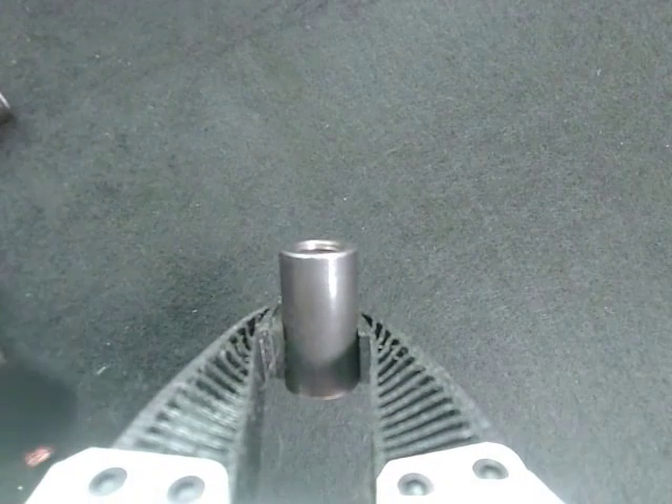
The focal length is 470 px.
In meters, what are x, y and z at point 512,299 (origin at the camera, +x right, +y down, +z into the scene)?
(0.064, 0.018, 0.183)

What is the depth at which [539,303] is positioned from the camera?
0.184 metres

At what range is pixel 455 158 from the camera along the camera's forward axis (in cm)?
19.7

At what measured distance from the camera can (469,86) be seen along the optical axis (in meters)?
0.206

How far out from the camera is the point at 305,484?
0.534 feet

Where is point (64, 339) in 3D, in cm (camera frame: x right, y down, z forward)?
(-10.0, 3.1, 16.8)

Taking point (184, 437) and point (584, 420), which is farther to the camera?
point (584, 420)

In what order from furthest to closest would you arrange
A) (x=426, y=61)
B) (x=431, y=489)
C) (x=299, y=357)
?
(x=426, y=61) → (x=299, y=357) → (x=431, y=489)

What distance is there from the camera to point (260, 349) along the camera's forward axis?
4.54 inches

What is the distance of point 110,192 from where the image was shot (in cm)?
18.2

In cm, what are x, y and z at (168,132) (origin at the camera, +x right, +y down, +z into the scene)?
(-7.2, -4.8, 19.0)

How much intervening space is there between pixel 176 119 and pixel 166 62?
1.05 inches

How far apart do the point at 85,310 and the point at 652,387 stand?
211 millimetres

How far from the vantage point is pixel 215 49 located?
0.201 meters

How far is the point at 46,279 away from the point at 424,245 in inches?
5.54

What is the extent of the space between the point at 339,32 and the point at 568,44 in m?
0.104

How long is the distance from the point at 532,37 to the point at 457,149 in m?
0.068

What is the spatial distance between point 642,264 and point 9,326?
0.240 metres

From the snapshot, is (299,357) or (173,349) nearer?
(299,357)

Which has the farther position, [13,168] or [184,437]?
[13,168]

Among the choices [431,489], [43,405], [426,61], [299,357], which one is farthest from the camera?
[426,61]

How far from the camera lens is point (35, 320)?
169 mm

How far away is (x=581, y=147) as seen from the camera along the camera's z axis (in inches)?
7.96
